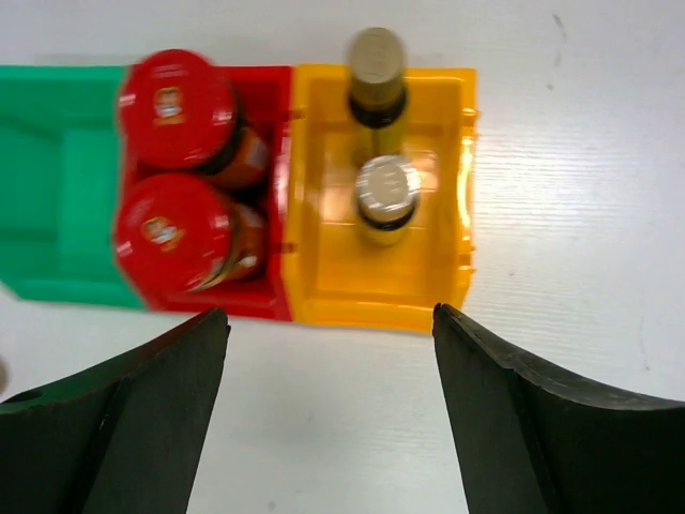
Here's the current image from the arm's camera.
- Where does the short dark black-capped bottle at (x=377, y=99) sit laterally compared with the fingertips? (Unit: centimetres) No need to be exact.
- 2 centimetres to the right
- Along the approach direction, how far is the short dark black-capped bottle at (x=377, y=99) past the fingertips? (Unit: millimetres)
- 116 millimetres
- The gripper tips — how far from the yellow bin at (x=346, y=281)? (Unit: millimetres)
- 197 millimetres
